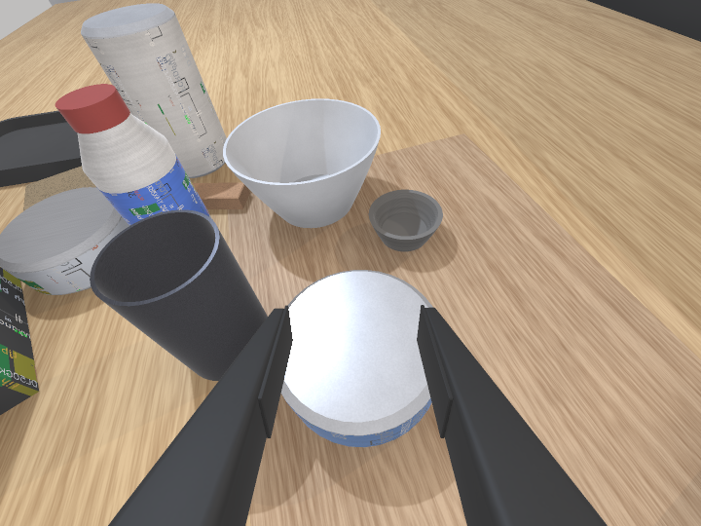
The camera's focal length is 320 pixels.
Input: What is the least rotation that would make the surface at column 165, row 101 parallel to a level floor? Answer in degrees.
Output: 90
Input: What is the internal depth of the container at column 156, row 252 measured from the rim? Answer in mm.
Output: 77
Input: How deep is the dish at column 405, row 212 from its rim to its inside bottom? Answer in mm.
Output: 16
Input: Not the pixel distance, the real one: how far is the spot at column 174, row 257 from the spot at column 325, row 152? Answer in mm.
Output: 161
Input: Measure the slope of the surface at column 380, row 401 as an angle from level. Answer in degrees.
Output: 0
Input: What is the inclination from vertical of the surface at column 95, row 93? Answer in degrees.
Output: 90
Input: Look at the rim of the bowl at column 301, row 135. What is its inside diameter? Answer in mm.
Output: 107
